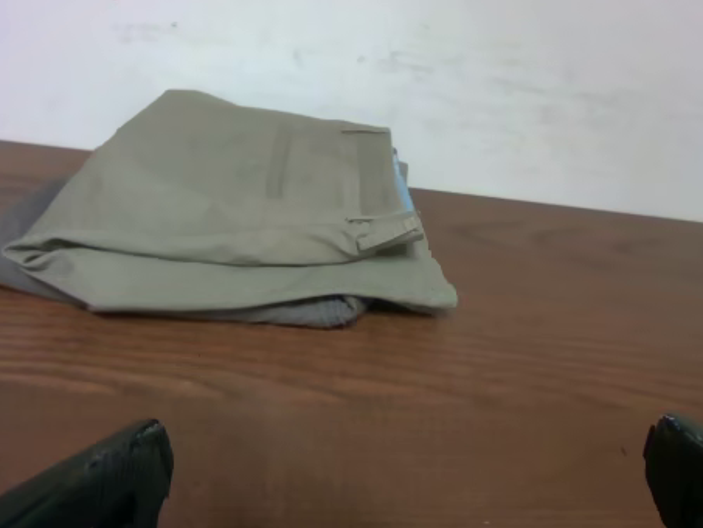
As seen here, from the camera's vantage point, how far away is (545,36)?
519 mm

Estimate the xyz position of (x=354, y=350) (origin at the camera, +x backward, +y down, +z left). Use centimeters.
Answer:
(-36.2, 6.1, -0.3)

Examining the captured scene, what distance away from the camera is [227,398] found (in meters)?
0.315

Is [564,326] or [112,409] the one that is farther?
[564,326]

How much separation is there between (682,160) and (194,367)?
0.619 m

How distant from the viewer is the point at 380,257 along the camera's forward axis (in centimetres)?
40.4

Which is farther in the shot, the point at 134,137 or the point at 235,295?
the point at 134,137

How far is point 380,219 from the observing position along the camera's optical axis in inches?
15.75

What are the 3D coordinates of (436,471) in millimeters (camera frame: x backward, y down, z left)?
(-285, 119, -49)

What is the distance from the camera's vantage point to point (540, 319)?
421 mm

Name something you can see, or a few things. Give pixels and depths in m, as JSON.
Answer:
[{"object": "plain white wall", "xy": [561, 78], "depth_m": 0.543}]

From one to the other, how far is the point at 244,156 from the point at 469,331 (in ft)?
0.829

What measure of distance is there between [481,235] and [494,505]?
1.051ft

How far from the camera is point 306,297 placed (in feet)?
1.178

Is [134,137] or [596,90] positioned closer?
[134,137]

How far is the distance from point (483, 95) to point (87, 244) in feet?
1.367

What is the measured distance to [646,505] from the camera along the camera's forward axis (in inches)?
10.88

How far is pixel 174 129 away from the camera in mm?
472
